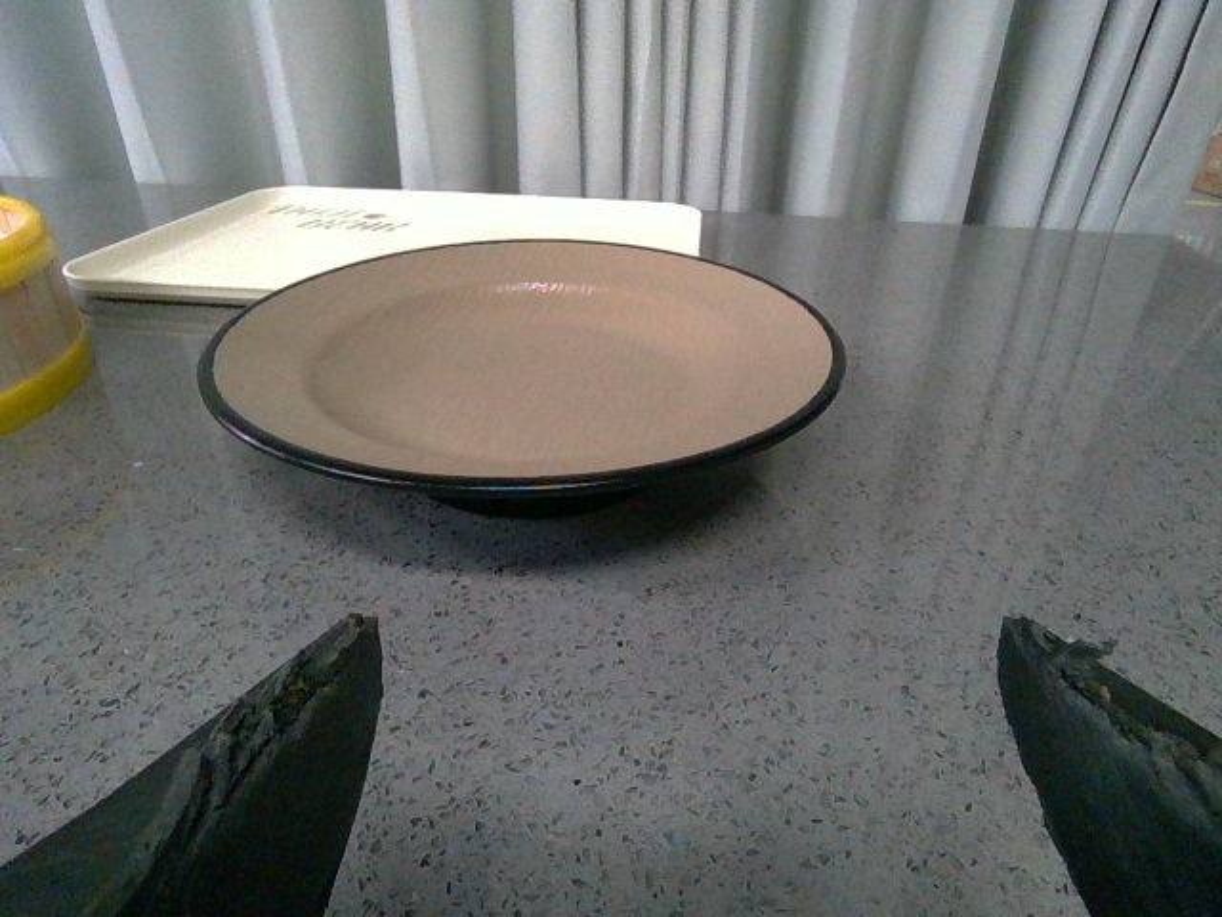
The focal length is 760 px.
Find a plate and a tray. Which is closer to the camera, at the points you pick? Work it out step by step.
Plate: pixel (493, 377), depth ~ 31.3 cm
Tray: pixel (264, 239), depth ~ 56.9 cm
Depths: 31.3 < 56.9
Answer: plate
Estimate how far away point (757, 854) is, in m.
0.154
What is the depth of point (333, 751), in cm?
8.6
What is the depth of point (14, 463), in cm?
28.8
